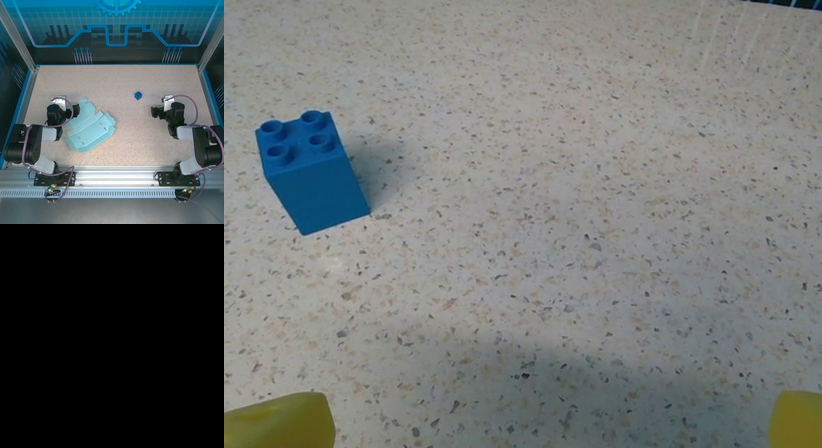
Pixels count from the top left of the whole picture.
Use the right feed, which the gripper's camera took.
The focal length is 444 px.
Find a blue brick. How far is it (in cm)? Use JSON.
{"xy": [308, 170], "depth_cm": 17.8}
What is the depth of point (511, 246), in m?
0.204
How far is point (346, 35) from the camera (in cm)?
30.5
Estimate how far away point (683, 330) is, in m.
0.181
